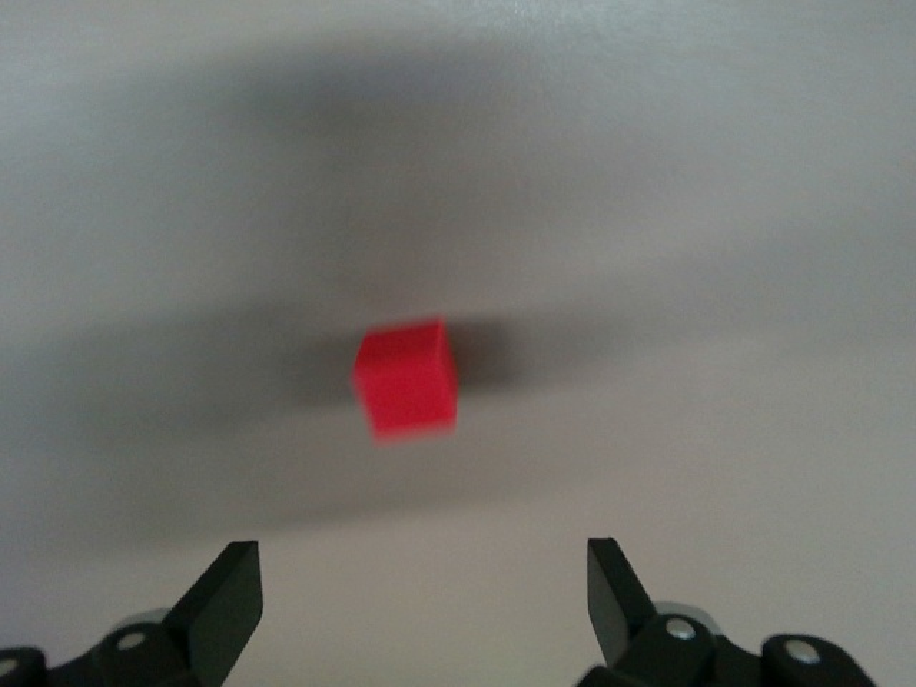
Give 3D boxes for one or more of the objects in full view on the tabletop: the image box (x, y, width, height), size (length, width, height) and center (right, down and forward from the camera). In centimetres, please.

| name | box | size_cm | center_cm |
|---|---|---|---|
| red cube | [352, 319, 106, 120] | [3.7, 3.6, 2.8] | [-2.0, 1.4, 23.3] |

